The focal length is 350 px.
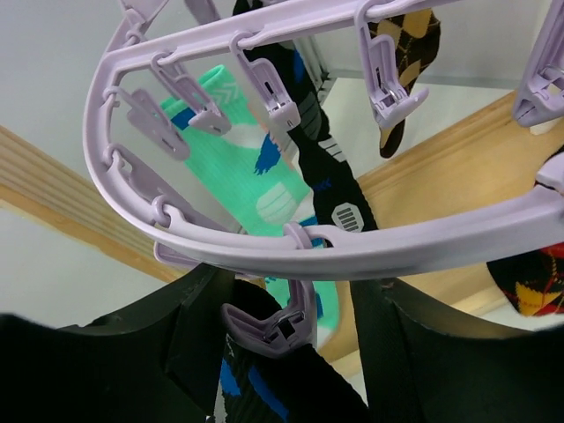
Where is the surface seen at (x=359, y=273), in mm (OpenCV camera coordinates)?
(21, 18, 99)

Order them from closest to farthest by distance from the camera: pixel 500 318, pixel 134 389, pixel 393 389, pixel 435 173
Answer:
pixel 134 389 < pixel 393 389 < pixel 500 318 < pixel 435 173

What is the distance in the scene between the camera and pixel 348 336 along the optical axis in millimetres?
463

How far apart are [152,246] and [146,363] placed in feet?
0.772

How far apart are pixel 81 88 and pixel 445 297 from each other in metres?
0.516

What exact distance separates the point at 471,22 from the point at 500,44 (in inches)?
2.27

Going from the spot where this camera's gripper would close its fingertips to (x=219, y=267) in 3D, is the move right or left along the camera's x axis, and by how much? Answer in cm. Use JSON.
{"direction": "left", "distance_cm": 2.4}

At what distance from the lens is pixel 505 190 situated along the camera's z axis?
47.0cm

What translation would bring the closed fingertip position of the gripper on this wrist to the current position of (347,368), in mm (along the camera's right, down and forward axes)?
(72, 167, 258)

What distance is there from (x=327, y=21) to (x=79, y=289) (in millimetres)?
487

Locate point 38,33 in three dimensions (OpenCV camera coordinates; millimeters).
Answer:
(-261, -187, 358)

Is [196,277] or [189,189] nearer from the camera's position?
[196,277]

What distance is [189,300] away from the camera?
9.0 centimetres

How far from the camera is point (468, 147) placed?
1.705 feet

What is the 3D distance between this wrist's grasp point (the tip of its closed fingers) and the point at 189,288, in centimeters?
5.9

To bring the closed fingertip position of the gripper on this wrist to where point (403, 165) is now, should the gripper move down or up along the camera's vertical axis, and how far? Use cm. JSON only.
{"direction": "up", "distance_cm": 8.8}

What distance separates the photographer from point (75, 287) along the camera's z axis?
461mm

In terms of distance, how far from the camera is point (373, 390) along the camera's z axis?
0.105m

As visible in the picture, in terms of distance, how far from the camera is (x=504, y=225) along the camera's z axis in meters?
0.082

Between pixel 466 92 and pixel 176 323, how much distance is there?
63.7cm

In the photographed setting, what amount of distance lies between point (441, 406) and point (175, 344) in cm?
5.6

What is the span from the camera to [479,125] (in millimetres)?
494

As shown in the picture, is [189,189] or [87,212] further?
[189,189]

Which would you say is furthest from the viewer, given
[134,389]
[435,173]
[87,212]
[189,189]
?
[189,189]

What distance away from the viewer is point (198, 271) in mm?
114

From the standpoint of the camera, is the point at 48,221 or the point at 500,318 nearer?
the point at 48,221

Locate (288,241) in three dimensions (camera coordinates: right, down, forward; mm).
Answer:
(1, 9, 108)
